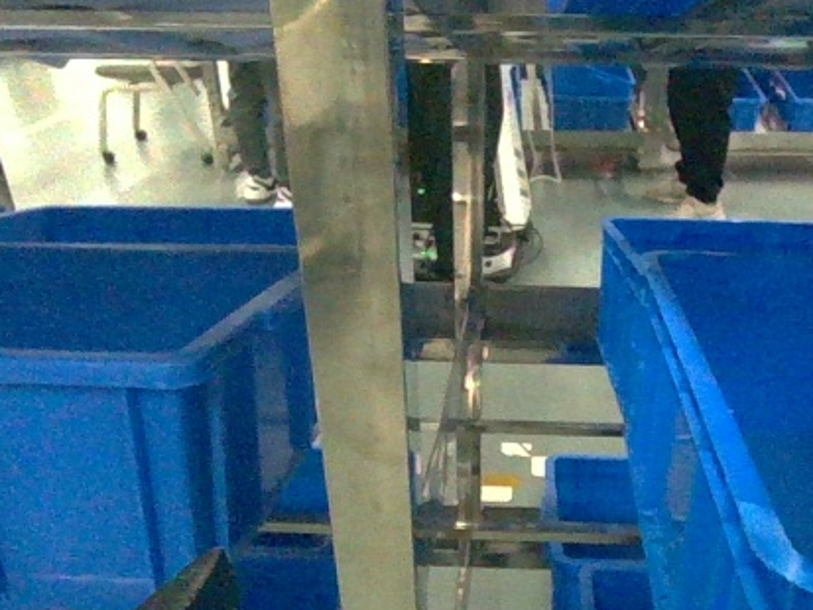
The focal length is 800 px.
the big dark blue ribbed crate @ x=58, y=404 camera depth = 44.0 cm.
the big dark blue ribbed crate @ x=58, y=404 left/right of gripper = Left.
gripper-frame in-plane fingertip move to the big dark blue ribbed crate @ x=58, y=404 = Left by 25.2 cm, down by 16.7 cm.
